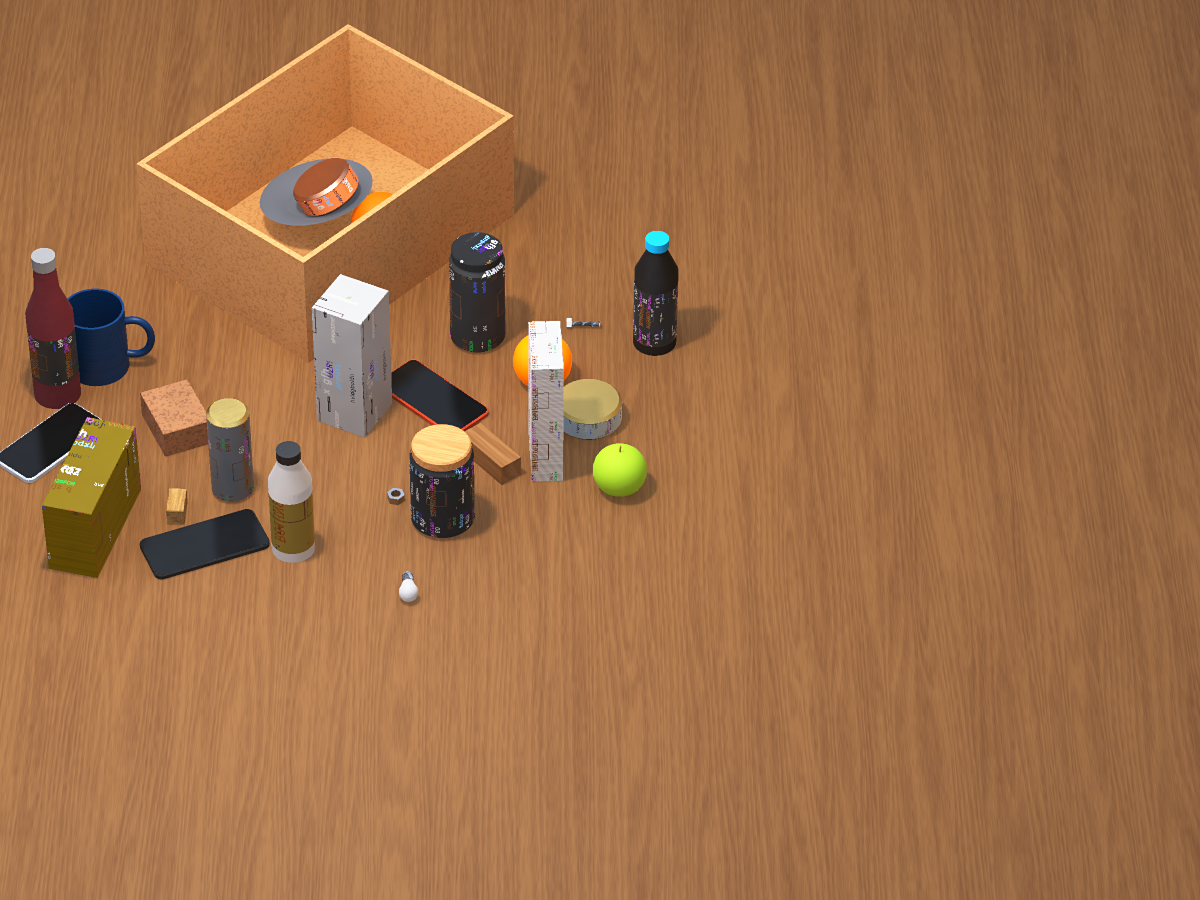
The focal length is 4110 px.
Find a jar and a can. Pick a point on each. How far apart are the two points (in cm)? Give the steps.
Jar: pixel (477, 292), depth ~ 525.5 cm
Can: pixel (591, 409), depth ~ 520.3 cm
Offset in the image plane ~ 20.9 cm
Depth offset = 525.5 - 520.3 = 5.2 cm
Distance = sqrt(offset in the image plane**2 + depth offset**2) = sqrt(20.9**2 + 5.2**2) = 21.5 cm
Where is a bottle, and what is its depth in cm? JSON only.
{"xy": [291, 505], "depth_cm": 497.8}
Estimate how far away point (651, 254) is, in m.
5.24
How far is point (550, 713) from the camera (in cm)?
486.4
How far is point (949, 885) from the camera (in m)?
4.67
